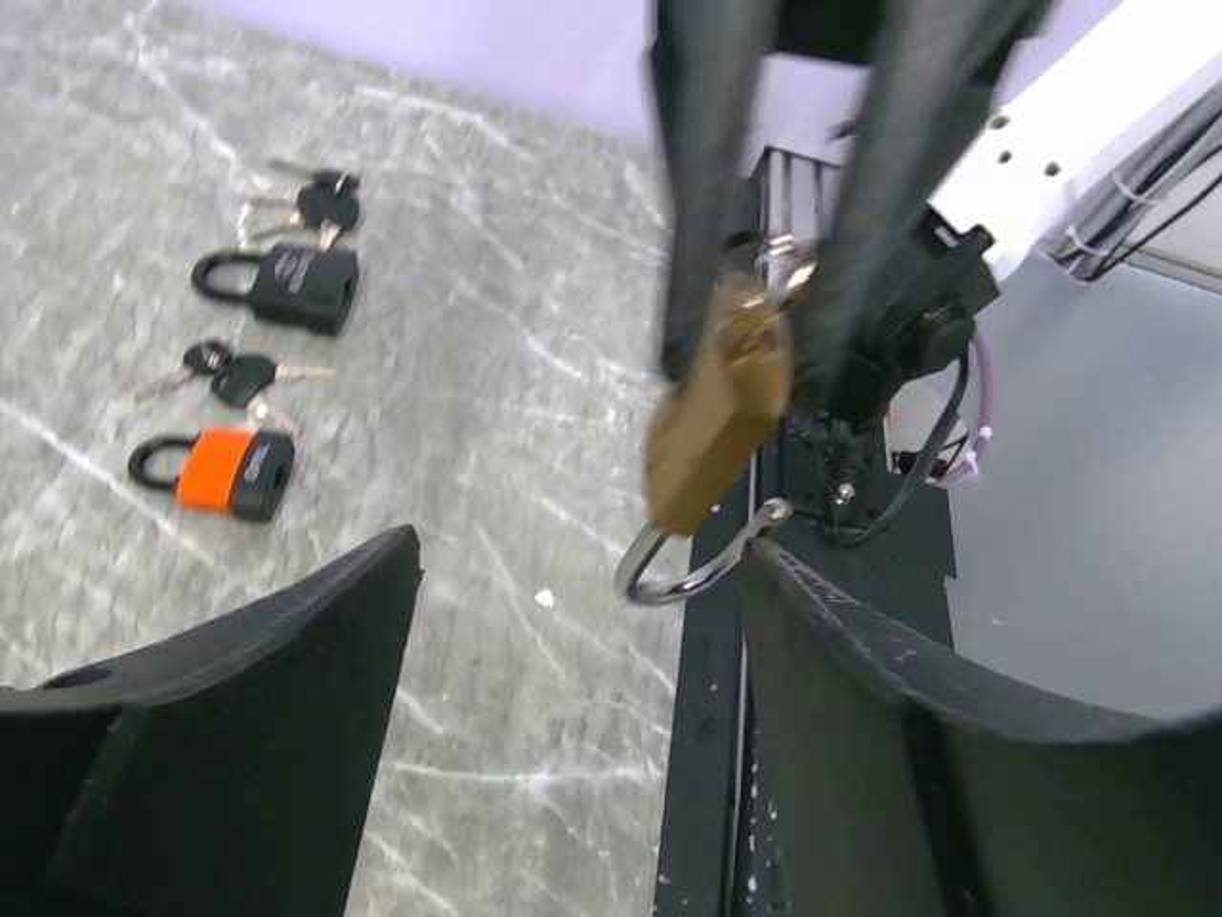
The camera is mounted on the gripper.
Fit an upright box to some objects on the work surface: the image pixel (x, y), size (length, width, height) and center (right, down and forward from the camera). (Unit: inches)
- black padlock: [296, 285]; [3.5, 1.9, 1.0]; [-7.7, -3.8, 17.0] in

